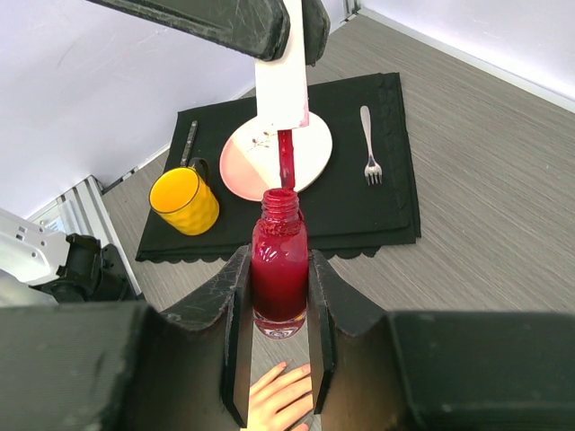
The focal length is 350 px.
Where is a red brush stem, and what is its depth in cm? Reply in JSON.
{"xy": [286, 162], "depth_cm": 11.4}
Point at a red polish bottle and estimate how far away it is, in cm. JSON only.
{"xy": [279, 291], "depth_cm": 11.8}
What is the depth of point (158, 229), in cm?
62.5
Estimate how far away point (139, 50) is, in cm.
66.0
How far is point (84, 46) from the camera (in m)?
0.607
